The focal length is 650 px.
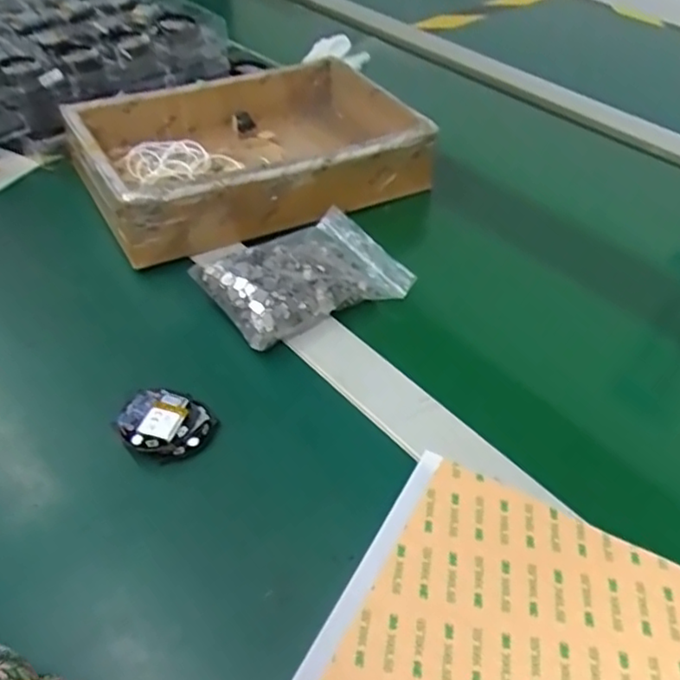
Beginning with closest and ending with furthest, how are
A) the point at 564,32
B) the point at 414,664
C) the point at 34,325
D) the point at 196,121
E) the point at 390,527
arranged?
the point at 414,664
the point at 390,527
the point at 34,325
the point at 196,121
the point at 564,32

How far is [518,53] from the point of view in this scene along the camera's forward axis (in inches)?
39.53

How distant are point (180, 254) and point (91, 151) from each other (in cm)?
11.1

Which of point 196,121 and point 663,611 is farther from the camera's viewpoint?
point 196,121

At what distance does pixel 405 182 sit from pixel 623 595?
390mm

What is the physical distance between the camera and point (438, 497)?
354 mm

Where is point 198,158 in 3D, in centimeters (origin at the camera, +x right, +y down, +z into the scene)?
(-13.1, -16.8, 60.4)

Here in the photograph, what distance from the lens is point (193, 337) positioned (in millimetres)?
446

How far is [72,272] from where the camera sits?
1.612 feet

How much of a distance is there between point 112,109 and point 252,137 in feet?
0.429

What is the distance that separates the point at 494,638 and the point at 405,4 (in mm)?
1276

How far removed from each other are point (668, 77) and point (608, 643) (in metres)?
0.894

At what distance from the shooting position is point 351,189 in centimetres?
55.2

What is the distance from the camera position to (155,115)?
616 mm

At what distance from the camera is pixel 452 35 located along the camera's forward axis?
0.997 metres

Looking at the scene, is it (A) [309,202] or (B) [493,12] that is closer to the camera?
(A) [309,202]

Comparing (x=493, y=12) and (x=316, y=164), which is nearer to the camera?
(x=316, y=164)

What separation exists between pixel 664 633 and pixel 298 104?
58.5 centimetres

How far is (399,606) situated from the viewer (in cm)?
31.3

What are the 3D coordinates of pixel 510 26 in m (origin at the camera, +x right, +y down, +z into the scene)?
(0.267, -0.490, 1.017)

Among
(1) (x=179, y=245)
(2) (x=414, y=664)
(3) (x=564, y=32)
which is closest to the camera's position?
(2) (x=414, y=664)

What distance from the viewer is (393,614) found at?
31.0cm

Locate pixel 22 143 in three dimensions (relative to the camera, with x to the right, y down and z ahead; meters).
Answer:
(-0.311, -0.192, 0.636)
